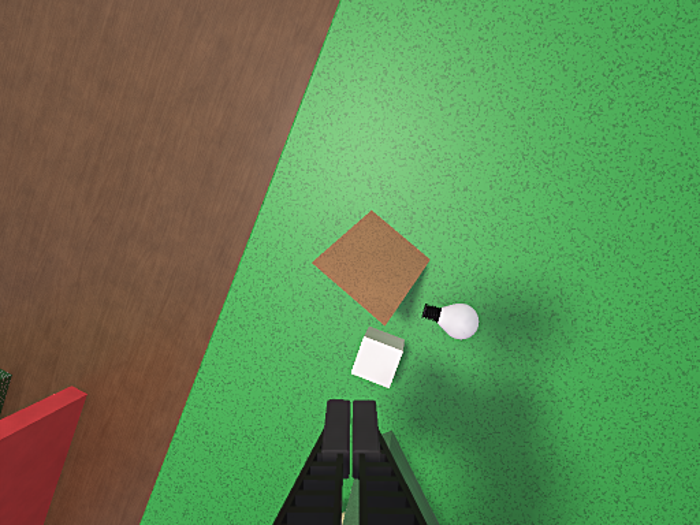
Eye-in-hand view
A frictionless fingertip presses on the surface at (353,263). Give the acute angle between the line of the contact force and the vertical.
~61 deg
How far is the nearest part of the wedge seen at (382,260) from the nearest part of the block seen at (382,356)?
~1 in
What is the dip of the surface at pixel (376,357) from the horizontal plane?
~0 deg
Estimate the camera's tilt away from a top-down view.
~11 deg
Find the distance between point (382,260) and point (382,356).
~3 in
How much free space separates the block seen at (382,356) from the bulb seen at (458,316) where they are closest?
~1 in
